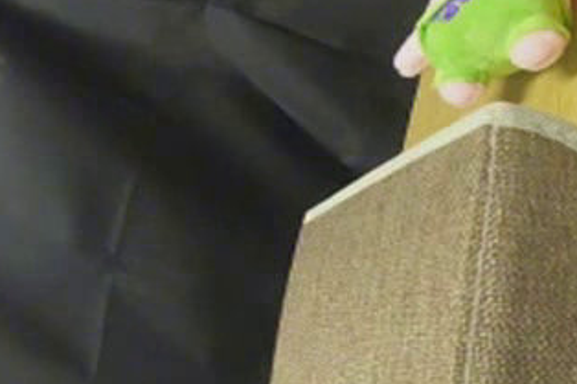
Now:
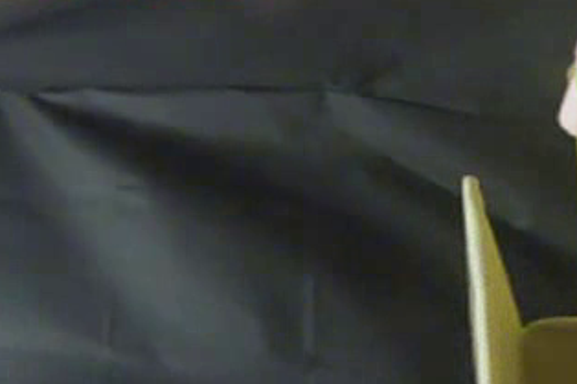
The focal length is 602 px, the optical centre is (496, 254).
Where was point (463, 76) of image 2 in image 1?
[333, 12]
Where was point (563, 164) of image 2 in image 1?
[398, 108]
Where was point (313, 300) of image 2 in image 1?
[129, 202]
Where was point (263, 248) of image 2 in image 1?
[96, 143]
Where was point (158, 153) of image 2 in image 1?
[28, 32]
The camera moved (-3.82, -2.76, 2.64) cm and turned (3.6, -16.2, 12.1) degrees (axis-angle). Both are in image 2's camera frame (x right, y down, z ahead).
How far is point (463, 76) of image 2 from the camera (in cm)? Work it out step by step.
Same point in image 1: (333, 12)
Lens distortion: too large to triangulate
Depth: about 101.4 cm
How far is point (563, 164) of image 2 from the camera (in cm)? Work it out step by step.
Same point in image 1: (398, 108)
Lens distortion: too large to triangulate
Depth: about 121.7 cm
